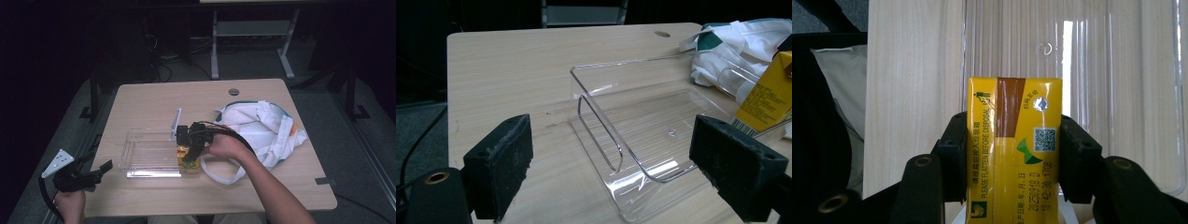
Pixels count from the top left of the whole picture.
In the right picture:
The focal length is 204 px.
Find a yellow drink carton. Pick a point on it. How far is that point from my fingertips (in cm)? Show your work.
Where the fingertips would meet: at (1006, 124), depth ≈ 11.2 cm
Yellow drink carton: at (1014, 149), depth ≈ 7.2 cm
Forward = object depth − fingertip depth = 7.2 − 11.2 = -4.0 cm
Right of the fingertips ≈ 0.0 cm
Down from the fingertips ≈ 0.7 cm
Total distance = √(forward² + right² + down²) = √((-4.0)² + 0.0² + 0.7²) = 4.1 cm
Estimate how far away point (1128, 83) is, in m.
0.223
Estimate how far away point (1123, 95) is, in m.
0.222
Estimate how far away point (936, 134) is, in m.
0.212
